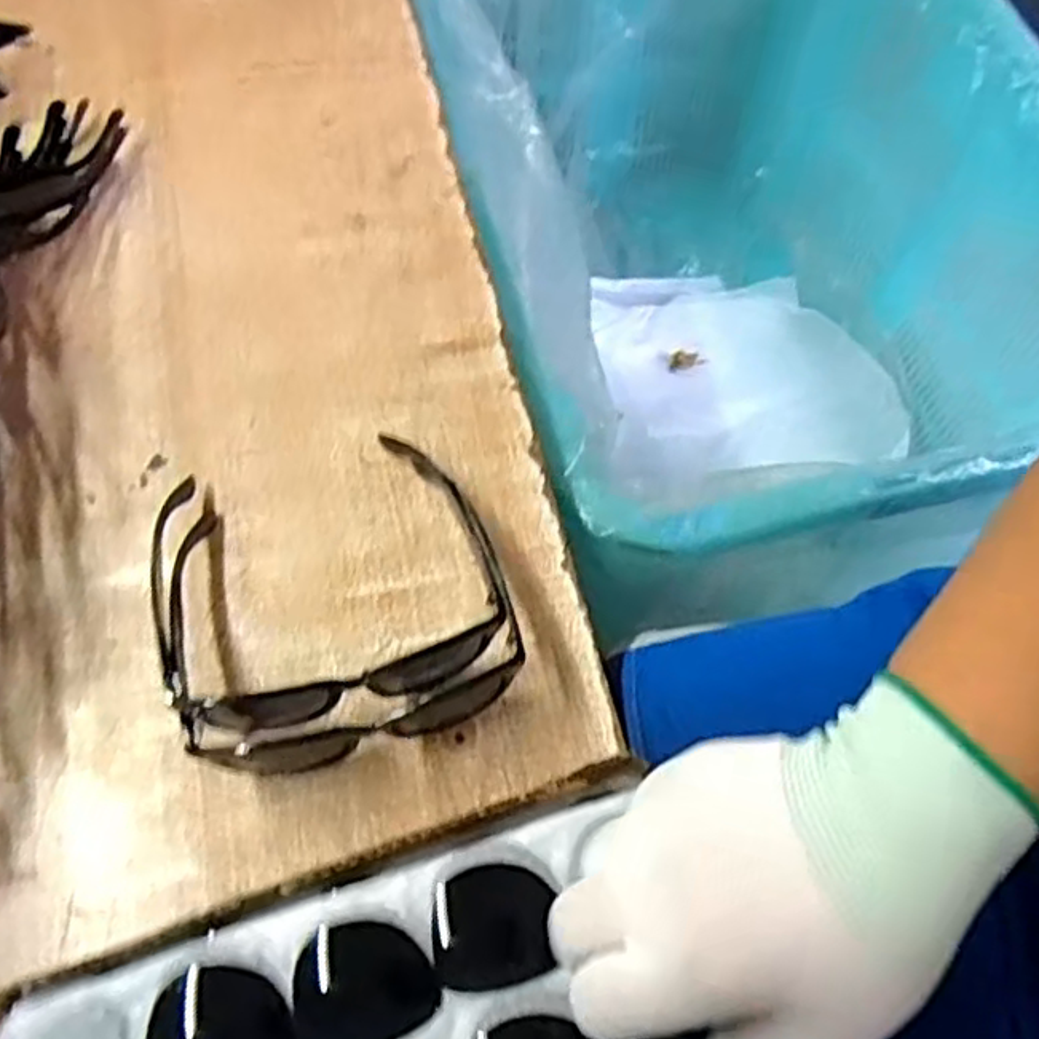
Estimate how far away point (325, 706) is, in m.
0.420
